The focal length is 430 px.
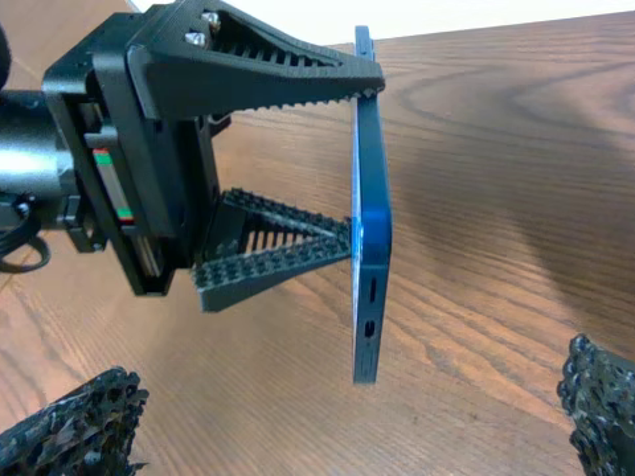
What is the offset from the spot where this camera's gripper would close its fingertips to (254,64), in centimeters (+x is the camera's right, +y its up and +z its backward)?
(-2.2, 8.7, -3.6)

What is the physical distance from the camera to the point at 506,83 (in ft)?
1.292

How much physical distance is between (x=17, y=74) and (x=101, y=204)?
754mm

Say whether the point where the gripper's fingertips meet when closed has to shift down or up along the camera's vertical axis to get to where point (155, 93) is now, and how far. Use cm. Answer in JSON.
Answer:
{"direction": "up", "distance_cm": 7.7}

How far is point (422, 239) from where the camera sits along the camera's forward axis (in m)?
0.351

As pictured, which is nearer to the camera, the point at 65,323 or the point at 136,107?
the point at 136,107

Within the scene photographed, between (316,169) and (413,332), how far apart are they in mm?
230

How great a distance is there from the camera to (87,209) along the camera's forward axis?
160 millimetres

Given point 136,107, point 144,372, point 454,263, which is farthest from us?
point 144,372

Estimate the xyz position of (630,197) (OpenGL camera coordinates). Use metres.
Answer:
(0.211, 0.027, -0.279)

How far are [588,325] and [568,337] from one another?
0.014 meters

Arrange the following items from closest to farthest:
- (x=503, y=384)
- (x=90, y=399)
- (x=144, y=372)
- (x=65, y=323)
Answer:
(x=90, y=399) < (x=503, y=384) < (x=144, y=372) < (x=65, y=323)

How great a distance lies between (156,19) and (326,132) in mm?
378

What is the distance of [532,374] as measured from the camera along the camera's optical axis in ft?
0.836

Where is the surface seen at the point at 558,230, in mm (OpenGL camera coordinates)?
(169, 5, -293)

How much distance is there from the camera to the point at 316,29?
1.965 ft

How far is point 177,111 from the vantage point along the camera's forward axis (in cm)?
13.2

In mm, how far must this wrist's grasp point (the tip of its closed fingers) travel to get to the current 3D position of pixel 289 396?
261

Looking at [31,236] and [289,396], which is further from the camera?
[289,396]

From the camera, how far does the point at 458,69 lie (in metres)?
0.441

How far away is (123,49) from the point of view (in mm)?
120

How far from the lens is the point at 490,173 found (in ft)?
1.146

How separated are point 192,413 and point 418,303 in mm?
224

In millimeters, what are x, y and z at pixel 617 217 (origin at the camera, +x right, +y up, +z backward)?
(200, 14, -277)

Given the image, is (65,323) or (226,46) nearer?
(226,46)

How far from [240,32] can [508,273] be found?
23.7 cm

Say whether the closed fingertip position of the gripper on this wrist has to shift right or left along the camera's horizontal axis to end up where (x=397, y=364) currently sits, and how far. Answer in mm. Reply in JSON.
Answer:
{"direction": "right", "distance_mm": 54}
